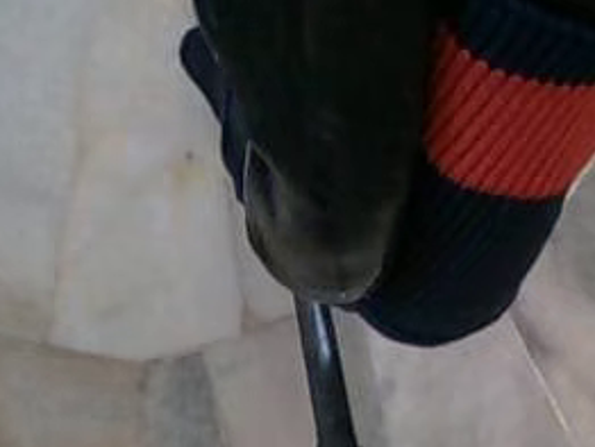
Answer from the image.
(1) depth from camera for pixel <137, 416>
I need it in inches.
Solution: 28.1in
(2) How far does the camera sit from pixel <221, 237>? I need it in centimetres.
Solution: 68.9cm
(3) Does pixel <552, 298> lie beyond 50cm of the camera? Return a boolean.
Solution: True
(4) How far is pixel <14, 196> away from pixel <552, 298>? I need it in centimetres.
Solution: 40.6cm
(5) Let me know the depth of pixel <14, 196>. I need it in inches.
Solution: 27.2in
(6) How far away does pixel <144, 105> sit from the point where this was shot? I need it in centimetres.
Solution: 67.7cm
